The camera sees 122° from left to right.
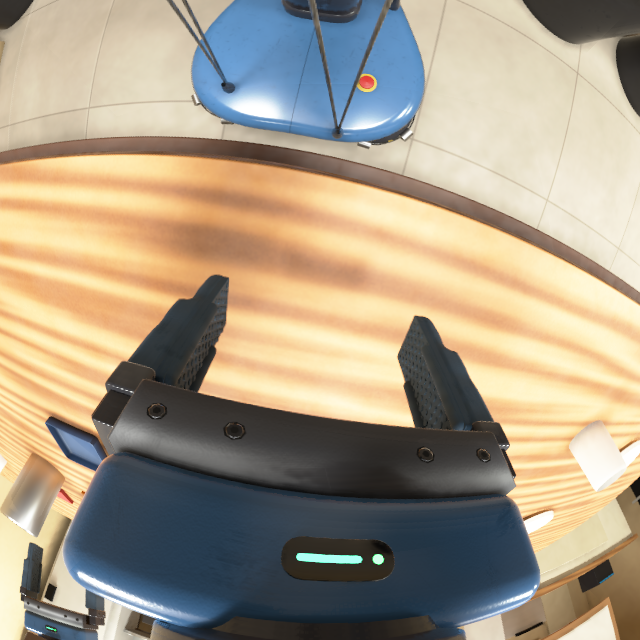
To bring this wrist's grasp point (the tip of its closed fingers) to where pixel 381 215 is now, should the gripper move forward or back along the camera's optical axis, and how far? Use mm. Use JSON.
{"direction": "forward", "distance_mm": 54}

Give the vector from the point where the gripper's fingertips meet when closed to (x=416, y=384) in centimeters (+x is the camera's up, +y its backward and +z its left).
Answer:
(-3.0, 2.3, -4.5)

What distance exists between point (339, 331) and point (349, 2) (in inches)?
25.61

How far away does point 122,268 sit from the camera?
0.229 metres

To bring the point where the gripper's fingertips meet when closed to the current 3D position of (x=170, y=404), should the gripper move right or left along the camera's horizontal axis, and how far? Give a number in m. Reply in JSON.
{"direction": "left", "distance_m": 0.032}

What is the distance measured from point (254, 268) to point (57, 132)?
1350 mm

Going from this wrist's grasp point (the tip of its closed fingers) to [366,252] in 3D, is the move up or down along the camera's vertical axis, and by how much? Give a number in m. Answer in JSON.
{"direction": "up", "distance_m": 0.051}

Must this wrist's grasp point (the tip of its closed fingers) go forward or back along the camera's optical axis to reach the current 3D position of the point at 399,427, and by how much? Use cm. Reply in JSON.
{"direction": "back", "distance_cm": 8.5}

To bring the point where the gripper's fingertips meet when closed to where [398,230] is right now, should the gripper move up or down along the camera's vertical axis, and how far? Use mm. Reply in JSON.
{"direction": "up", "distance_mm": 66}

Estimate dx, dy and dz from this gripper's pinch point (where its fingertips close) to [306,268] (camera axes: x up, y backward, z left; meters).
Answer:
(0.039, -0.077, 0.010)

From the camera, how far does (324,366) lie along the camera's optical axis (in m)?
0.280

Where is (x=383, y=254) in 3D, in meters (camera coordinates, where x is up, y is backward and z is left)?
(0.050, -0.223, -0.049)

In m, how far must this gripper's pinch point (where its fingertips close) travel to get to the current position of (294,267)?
0.088

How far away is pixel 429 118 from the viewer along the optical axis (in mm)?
770

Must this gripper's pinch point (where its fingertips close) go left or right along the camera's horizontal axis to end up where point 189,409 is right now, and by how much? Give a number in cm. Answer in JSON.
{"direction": "left", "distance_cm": 2.8}

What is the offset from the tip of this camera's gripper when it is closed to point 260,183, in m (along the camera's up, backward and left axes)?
(0.097, -0.043, 0.042)

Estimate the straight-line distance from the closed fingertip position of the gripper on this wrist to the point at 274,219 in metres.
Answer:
0.098

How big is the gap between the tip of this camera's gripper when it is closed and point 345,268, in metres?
0.088

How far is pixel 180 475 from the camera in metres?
0.046

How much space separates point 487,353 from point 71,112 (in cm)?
149.2
